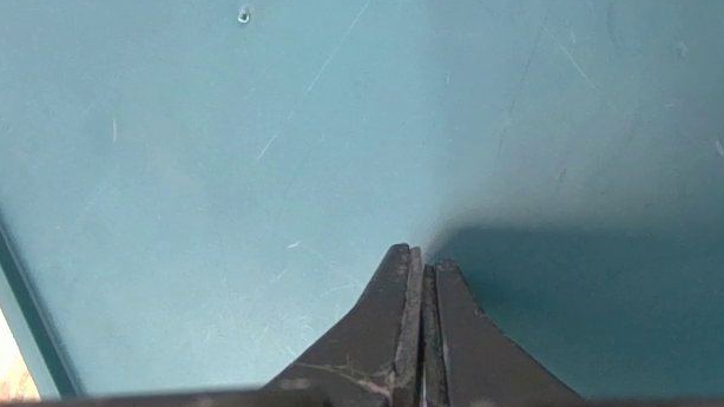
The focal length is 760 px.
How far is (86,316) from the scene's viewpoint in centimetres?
21.8

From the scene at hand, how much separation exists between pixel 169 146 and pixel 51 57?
0.163ft

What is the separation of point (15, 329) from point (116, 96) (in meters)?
0.08

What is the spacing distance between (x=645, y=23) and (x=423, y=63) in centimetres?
4.7

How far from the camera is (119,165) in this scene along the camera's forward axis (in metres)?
0.21

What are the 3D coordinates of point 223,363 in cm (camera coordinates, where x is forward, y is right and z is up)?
(19.4, -3.3, -3.9)

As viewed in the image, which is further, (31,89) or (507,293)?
(31,89)

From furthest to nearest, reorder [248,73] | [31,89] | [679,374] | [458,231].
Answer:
1. [31,89]
2. [248,73]
3. [458,231]
4. [679,374]

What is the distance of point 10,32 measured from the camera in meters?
0.23

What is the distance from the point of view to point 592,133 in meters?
0.14

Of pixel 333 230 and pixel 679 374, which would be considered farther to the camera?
pixel 333 230

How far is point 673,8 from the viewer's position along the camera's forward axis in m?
0.13

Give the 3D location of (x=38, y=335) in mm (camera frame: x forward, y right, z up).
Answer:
(226, -90, -37)

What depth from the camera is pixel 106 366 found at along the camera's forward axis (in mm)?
215

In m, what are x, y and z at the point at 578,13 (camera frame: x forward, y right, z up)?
(0.143, 0.042, 0.037)

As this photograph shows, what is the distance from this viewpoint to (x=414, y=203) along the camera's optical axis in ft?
0.54

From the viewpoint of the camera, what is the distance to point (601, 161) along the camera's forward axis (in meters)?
0.14

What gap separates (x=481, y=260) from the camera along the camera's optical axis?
157 millimetres

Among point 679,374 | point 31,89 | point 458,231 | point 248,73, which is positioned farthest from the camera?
point 31,89

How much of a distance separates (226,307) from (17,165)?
0.09 meters

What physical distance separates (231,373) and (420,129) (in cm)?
7.8

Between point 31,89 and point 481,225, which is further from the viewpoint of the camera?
point 31,89

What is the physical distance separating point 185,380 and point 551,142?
0.369 ft
